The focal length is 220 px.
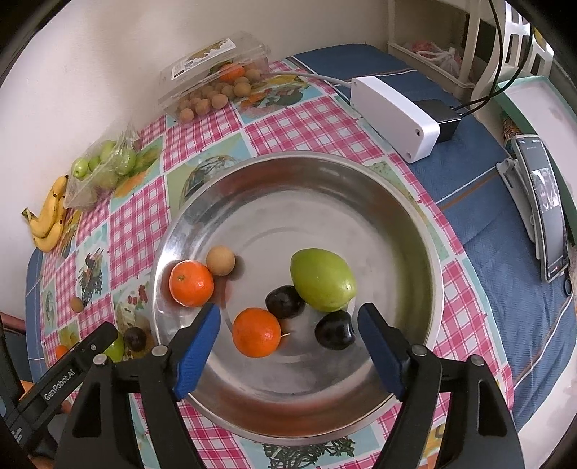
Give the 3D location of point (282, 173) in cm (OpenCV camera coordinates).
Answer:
(-0.5, -6.6, 19.0)

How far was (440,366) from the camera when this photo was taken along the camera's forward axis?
0.182ft

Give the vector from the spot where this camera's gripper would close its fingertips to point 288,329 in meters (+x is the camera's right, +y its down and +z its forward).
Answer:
(0.000, 0.028, 0.037)

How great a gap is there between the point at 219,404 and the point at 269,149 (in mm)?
250

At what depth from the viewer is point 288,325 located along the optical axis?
167 millimetres

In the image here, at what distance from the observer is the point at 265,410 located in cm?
13.7

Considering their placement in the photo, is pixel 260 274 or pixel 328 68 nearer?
pixel 260 274

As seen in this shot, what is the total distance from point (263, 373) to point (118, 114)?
0.50 metres

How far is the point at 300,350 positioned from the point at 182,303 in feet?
0.34

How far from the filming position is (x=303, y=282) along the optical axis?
5.79 inches

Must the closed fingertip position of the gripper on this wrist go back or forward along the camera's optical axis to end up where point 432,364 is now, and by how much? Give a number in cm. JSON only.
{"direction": "back", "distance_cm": 7.2}

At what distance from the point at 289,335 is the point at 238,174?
14.4cm

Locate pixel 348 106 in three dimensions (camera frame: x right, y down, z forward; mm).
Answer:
(77, -178, 230)

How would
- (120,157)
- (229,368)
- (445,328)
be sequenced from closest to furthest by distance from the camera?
(445,328)
(229,368)
(120,157)

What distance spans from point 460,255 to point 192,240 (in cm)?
24.7

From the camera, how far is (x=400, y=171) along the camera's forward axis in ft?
0.62

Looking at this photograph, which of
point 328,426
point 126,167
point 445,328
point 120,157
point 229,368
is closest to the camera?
point 328,426

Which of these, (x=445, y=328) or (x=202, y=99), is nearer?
(x=445, y=328)

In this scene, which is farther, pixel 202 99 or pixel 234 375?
pixel 202 99

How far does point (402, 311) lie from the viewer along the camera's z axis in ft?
0.48

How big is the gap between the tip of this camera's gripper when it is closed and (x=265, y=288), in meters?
0.06

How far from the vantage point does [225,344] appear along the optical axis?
0.560ft

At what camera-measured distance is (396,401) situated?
104mm

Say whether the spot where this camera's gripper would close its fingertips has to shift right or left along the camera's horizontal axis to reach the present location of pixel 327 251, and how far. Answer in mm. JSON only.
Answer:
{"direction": "right", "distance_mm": 27}

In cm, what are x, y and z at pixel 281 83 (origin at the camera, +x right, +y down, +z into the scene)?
(-0.8, -25.8, 27.7)

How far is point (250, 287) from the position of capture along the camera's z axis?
18.3 centimetres

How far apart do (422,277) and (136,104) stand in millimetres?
512
